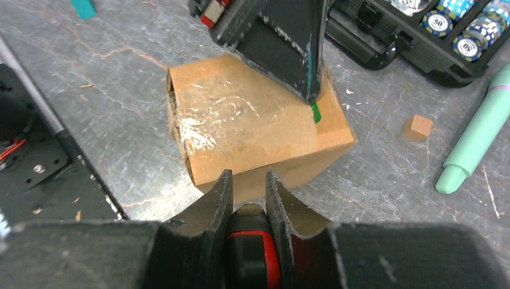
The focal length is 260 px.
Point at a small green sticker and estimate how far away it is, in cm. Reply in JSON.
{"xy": [316, 111], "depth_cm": 18.6}
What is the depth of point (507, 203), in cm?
34.4
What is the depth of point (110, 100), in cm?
38.2
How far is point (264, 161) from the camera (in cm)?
17.2
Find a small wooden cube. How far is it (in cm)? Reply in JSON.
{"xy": [417, 129], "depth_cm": 34.6}
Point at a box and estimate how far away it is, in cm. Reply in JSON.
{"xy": [246, 129], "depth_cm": 17.6}
